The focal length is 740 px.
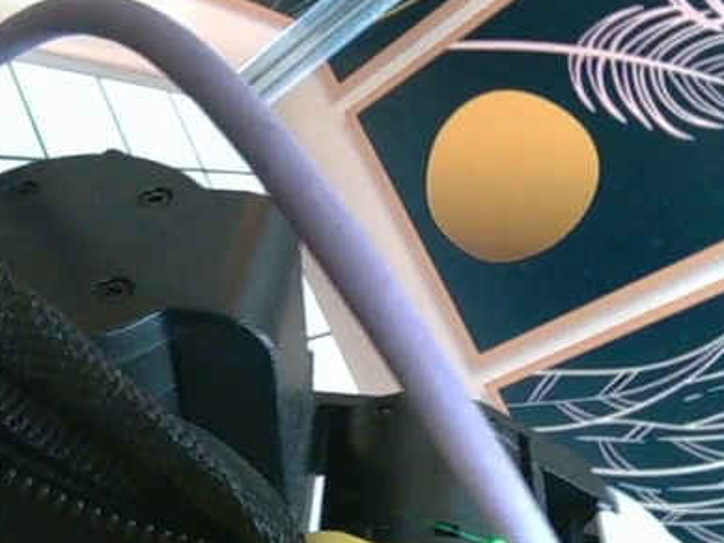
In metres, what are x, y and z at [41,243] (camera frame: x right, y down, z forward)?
(-0.056, -0.005, 0.124)

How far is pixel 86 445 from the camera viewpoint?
7.8cm

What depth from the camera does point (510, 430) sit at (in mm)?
199

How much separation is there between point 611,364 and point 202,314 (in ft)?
2.33

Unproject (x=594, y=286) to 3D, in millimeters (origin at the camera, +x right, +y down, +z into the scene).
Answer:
(230, 16, 766)

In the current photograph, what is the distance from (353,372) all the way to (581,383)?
0.23 m

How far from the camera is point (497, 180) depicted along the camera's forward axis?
2.632 ft

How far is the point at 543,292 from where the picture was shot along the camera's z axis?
0.79 metres

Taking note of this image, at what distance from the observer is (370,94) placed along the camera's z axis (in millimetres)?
861

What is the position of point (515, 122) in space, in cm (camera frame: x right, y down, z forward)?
(15.7, -15.3, 78.9)

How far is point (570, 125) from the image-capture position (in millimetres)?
765

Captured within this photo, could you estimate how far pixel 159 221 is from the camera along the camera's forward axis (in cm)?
13.1

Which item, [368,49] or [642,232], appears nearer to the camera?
[642,232]

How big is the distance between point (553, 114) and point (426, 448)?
645 mm

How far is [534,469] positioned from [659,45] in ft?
2.08

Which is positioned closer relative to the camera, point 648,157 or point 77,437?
point 77,437

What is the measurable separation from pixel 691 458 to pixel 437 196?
0.36 meters

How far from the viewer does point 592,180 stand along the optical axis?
2.491 feet

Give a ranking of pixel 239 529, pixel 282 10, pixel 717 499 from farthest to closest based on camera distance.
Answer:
1. pixel 282 10
2. pixel 717 499
3. pixel 239 529

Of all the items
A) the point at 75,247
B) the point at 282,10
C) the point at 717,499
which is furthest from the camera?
the point at 282,10

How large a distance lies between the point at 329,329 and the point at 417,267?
0.407 ft

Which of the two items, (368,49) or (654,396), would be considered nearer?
(654,396)

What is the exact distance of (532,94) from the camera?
2.554 ft
